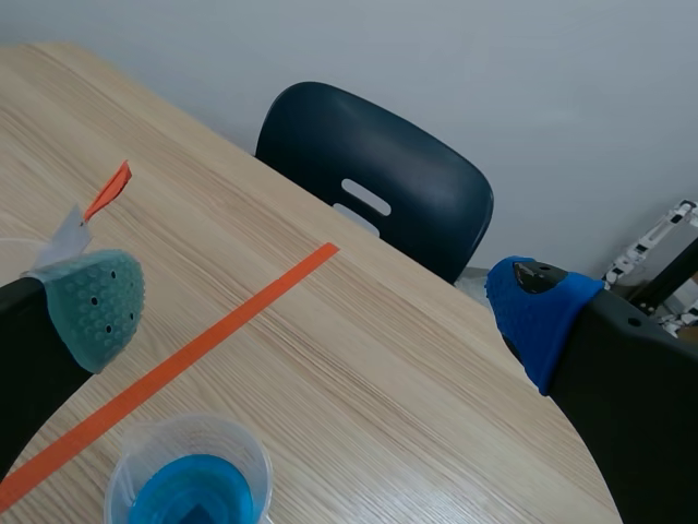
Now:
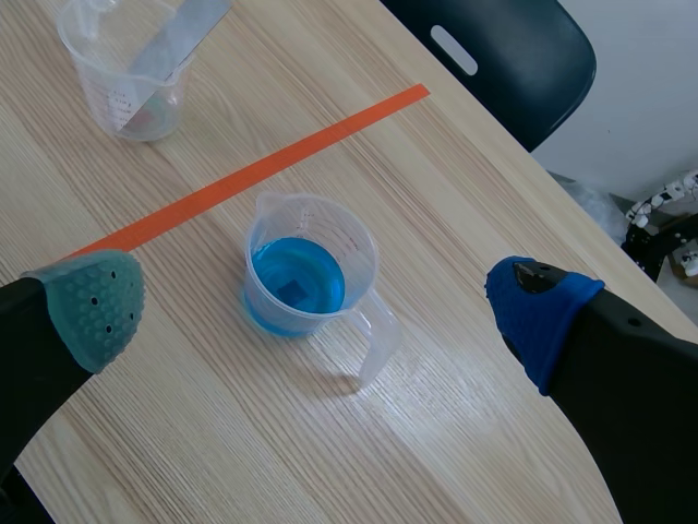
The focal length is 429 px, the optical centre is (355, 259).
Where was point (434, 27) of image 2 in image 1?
[344, 181]
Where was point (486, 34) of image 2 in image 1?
[389, 179]
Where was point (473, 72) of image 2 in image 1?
[388, 212]
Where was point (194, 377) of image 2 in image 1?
out of view
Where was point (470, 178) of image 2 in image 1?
[392, 326]
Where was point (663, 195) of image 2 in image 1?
[615, 271]
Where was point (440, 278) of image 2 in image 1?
[373, 451]
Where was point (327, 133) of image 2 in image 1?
[233, 317]
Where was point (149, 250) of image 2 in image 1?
[19, 511]
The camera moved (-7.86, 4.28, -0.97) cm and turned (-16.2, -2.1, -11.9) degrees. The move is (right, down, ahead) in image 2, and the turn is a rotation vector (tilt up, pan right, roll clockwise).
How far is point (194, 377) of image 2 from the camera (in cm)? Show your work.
Same point in image 1: out of view, so can't triangulate
Estimated depth ≈ 31.4 cm
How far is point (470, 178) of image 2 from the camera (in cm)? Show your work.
Same point in image 1: (392, 326)
Lens distortion: small
Without the rotation = (392, 326) rotated by (16.2, 2.1, 11.9) degrees = (406, 213)
Disparity in x = 406 − 470 = -64 px
Pixels from centre = 406 − 355 = 51 px
Depth = (focal length × move right − pixels from centre × move ahead) / disparity = (429 × (-7.86) − 51 × (-0.97)) / (-64) = (-3371.94 − (-49.47)) / (-64) = -3322.47 / (-64) = 51.9 cm
